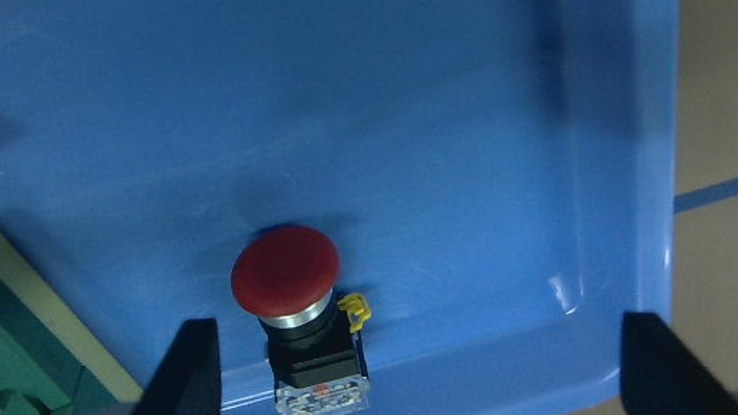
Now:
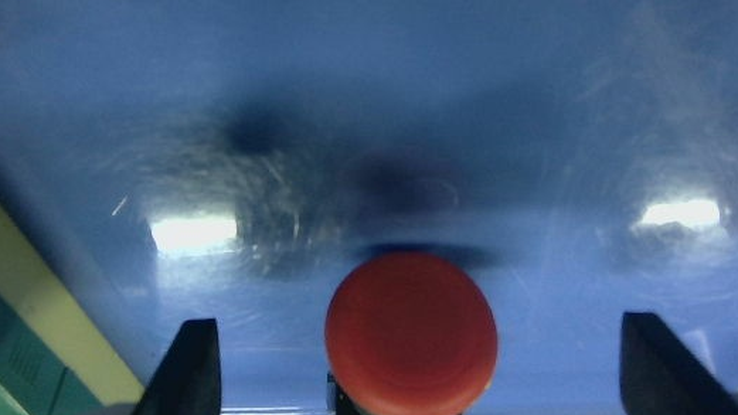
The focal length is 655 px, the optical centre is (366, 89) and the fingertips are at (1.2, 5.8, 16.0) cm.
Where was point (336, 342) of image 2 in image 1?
[237, 285]
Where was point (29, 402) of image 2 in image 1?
[62, 385]
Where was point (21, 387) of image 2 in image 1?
[54, 373]
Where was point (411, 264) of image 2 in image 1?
[278, 232]
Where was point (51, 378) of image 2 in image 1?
[73, 371]
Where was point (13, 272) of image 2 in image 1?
[36, 296]
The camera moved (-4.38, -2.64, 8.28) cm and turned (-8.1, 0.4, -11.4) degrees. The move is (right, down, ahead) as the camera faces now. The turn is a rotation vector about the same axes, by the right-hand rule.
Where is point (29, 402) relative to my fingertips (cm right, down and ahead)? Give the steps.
In image 1: (62, 385)
Lens distortion: small
Without the rotation = (62, 385) rotated by (8.1, -0.4, 11.4) degrees = (29, 219)
Disparity in y = 219 − 402 = -183 px
Pixels from centre = 219 − 89 = 130 px
Depth = (focal length × move down − pixels from centre × move ahead) ÷ disparity = (655 × (-2.64) − 130 × 8.28) ÷ (-183) = (-1729.2 − 1076.4) ÷ (-183) = -2805.6 ÷ (-183) = 15.3 cm
Right of the camera = (x − centre x) × depth ÷ focal length = (29 − 366) × 15.3 ÷ 655 = -7.9 cm
Down from the camera = (y − centre y) × depth ÷ focal length = (402 − 89) × 15.3 ÷ 655 = 7.3 cm
Offset = (right, down, depth) − fingertips = (-7.9, 7.3, 15.3) − (1.2, 5.8, 16.0) = (-9.1, 1.5, -0.7) cm
Would the fingertips close on that exact spot? no
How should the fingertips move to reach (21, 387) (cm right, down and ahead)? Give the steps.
In image 1: (54, 373)
Lens distortion: small
Without the rotation = (54, 373) rotated by (8.1, -0.4, 11.4) degrees = (23, 206)
Disparity in y = 206 − 387 = -181 px
Pixels from centre = 206 − 89 = 117 px
Depth = (focal length × move down − pixels from centre × move ahead) ÷ disparity = (655 × (-2.64) − 117 × 8.28) ÷ (-181) = (-1729.2 − 968.76) ÷ (-181) = -2697.96 ÷ (-181) = 14.9 cm
Right of the camera = (x − centre x) × depth ÷ focal length = (21 − 366) × 14.9 ÷ 655 = -7.8 cm
Down from the camera = (y − centre y) × depth ÷ focal length = (387 − 89) × 14.9 ÷ 655 = 6.8 cm
Offset = (right, down, depth) − fingertips = (-7.8, 6.8, 14.9) − (1.2, 5.8, 16.0) = (-9.0, 1.0, -1.1) cm
Would the fingertips close on that exact spot? no
